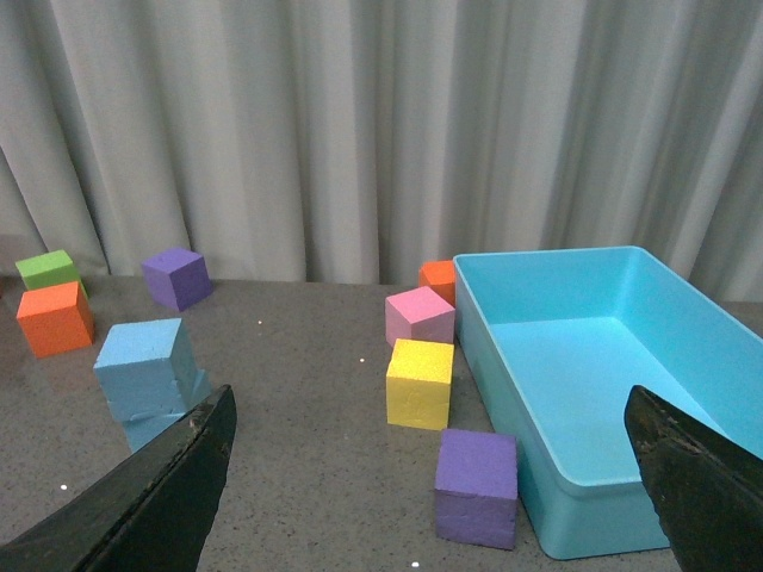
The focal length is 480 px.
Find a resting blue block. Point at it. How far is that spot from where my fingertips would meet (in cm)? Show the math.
Where the fingertips would meet: pixel (419, 398), depth ≈ 10.0 cm
Resting blue block: pixel (147, 372), depth ≈ 37.2 cm
Ahead = object depth − fingertip depth = 37.2 − 10.0 = 27.2 cm
Right of the fingertips ≈ -19.3 cm
Down from the fingertips ≈ 4.1 cm
Straight-line distance = √(ahead² + right² + down²) = √(27.2² + (-19.3)² + 4.1²) = 33.6 cm
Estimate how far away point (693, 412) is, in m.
0.468
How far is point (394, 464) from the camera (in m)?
0.420
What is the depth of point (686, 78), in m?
0.580
